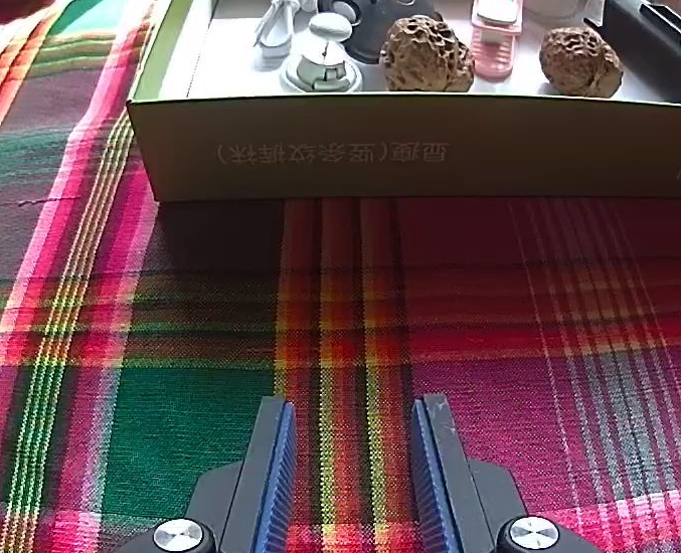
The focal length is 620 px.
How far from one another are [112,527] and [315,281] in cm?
7.6

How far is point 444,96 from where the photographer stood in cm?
14.1

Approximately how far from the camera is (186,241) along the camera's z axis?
0.531 feet

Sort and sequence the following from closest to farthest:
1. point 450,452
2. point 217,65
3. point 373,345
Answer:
1. point 450,452
2. point 373,345
3. point 217,65

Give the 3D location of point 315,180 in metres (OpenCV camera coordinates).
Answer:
(-0.007, -0.026, 0.164)

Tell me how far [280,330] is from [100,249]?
58 mm

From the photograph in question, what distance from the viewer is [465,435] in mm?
127

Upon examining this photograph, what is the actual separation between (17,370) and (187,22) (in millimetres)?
128

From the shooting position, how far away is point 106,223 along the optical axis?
0.168 m

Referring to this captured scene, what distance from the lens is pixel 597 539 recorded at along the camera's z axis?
0.364ft

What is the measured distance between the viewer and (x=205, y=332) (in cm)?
14.5

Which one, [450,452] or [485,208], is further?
[485,208]

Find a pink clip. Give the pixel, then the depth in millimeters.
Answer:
[497, 29], 187 millimeters

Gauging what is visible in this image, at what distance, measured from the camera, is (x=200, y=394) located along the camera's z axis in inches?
5.31

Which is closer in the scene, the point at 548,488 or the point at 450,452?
the point at 450,452

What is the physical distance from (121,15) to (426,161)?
0.169 meters

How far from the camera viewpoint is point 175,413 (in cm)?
13.2

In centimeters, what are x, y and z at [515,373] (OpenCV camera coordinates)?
(4.0, 2.2, 13.6)
